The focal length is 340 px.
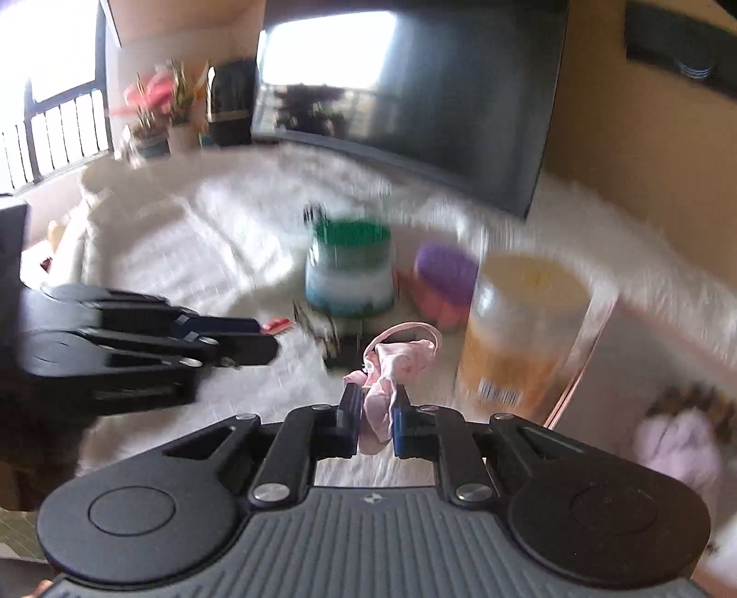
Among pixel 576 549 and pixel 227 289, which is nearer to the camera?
pixel 576 549

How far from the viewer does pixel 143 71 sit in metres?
1.010

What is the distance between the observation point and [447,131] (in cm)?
34.0

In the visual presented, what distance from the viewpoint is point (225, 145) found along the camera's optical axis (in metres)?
0.790

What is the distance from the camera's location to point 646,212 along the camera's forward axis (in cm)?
29.4

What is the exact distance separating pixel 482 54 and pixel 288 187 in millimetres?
317

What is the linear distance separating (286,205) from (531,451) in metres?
0.420

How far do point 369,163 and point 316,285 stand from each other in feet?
0.987

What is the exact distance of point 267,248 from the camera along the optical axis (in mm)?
369

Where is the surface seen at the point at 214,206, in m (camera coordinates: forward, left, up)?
(0.479, 0.244, 0.159)

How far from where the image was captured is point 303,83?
52.8cm

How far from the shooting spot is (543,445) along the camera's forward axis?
0.073 metres

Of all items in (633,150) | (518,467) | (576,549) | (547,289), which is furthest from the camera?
(633,150)

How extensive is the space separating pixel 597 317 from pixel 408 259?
0.206 m

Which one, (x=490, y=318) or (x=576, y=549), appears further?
(x=490, y=318)

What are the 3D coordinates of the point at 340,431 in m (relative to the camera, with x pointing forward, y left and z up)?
(0.087, 0.008, -0.033)

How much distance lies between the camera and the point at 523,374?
190mm

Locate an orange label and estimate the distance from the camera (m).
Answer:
(508, 365), 0.191 m
